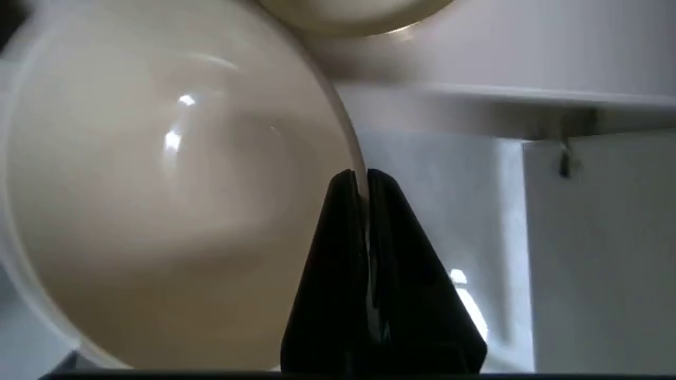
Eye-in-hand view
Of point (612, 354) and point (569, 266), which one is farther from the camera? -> Point (569, 266)
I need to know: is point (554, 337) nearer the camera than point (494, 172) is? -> Yep
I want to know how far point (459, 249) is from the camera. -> About 0.581 m
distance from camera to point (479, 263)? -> About 0.582 m
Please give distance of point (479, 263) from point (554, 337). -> About 0.175 m
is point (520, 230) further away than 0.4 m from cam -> Yep
